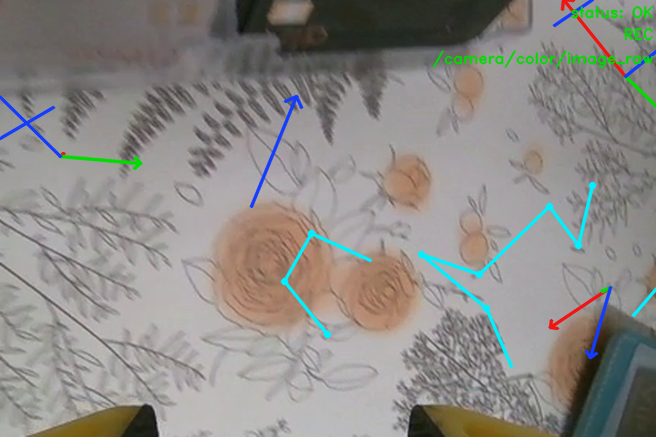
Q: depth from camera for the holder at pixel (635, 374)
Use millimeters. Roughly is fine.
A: 241 mm
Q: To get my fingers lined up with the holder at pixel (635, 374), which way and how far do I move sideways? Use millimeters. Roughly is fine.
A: 146 mm right
